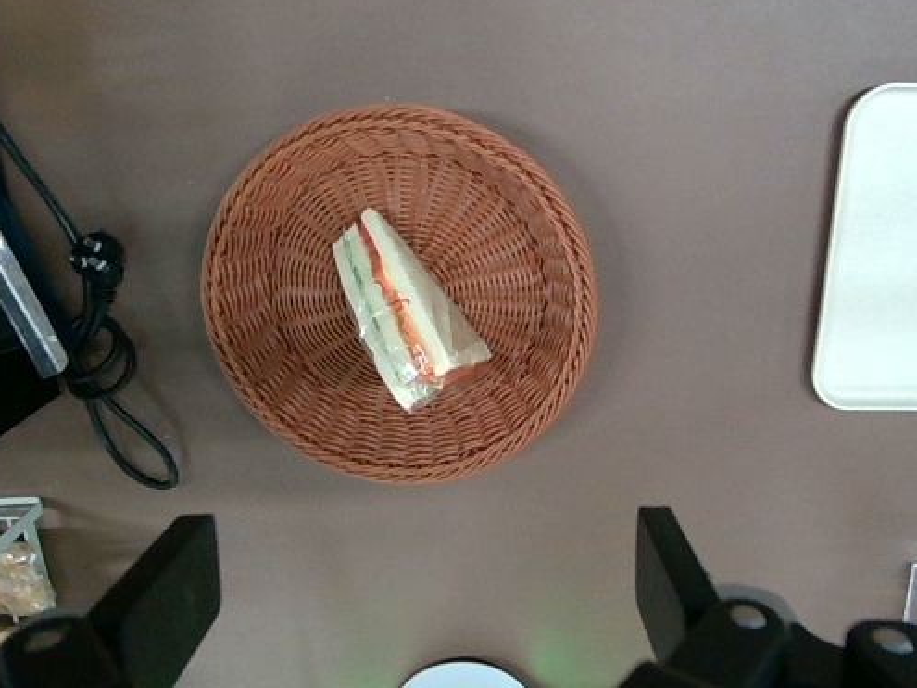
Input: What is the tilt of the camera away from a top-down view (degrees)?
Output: 22°
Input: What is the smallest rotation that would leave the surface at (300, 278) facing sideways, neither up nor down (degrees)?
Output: 87°
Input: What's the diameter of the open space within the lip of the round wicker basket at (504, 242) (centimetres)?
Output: 27.2 cm
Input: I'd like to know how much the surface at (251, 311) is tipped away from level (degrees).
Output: 61°
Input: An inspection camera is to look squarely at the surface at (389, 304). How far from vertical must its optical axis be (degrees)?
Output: 40°
